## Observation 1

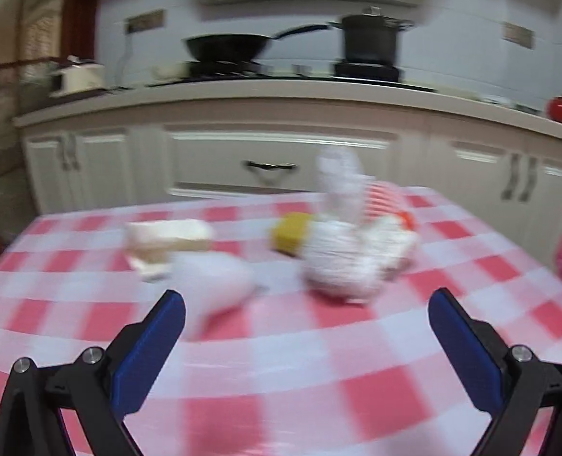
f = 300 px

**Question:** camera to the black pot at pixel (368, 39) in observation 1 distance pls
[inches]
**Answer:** Close to 27.8 inches.

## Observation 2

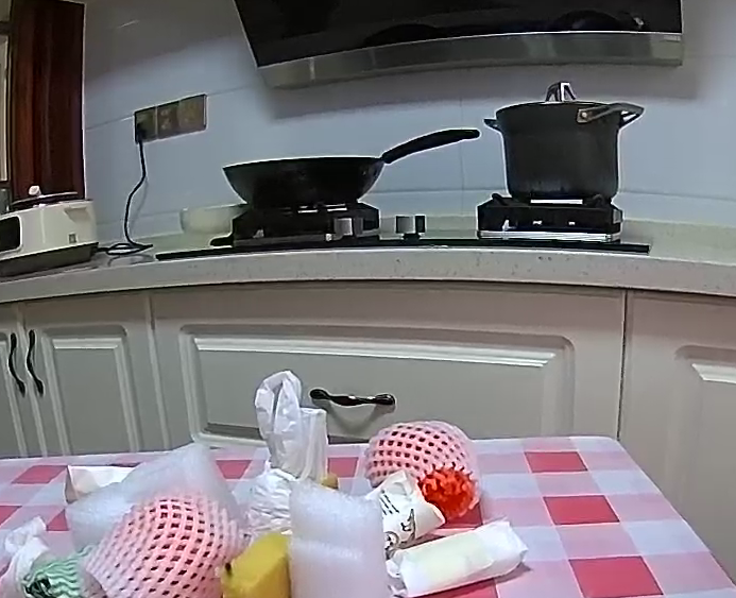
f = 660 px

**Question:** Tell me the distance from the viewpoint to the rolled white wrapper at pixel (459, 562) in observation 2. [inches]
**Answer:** Close to 15.8 inches.

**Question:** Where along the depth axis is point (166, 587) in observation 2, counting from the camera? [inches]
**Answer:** Looks like 13.7 inches.

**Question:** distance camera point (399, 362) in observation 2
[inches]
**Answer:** Close to 34.7 inches.

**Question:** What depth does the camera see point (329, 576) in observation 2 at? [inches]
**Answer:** Maybe 13.7 inches.

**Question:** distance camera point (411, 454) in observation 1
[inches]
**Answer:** Its depth is about 5.4 inches.

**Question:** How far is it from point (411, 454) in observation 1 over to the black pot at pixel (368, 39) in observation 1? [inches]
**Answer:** About 36.1 inches.

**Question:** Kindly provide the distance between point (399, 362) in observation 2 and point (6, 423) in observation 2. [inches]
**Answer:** roughly 38.5 inches

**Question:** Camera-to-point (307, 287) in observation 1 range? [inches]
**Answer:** The depth is 11.9 inches.

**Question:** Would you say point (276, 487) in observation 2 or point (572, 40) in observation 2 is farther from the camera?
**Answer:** Farther: point (572, 40) in observation 2

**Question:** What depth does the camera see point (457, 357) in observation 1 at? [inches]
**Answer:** I'd estimate 3.2 inches.

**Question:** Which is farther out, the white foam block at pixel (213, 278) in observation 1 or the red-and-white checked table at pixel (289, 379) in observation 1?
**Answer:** It would be the white foam block.

